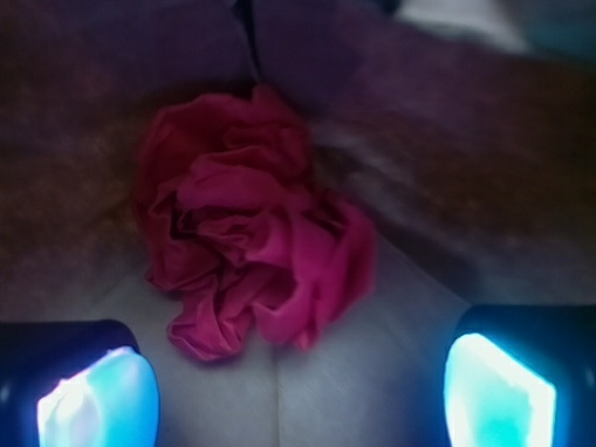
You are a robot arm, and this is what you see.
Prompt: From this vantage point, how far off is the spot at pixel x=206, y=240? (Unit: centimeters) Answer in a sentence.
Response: The estimated depth of the spot at pixel x=206, y=240 from the camera is 8.7 centimeters.

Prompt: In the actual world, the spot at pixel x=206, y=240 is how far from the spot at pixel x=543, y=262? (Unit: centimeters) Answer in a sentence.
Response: The spot at pixel x=206, y=240 and the spot at pixel x=543, y=262 sit about 8.9 centimeters from each other.

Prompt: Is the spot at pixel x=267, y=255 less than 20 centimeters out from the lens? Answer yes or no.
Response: yes

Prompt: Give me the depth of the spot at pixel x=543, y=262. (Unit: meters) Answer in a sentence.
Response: The range from the camera to the spot at pixel x=543, y=262 is 0.105 meters.

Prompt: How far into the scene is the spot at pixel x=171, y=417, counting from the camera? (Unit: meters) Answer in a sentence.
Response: The distance from the camera to the spot at pixel x=171, y=417 is 0.096 meters.

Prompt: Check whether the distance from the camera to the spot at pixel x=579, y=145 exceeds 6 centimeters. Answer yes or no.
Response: yes

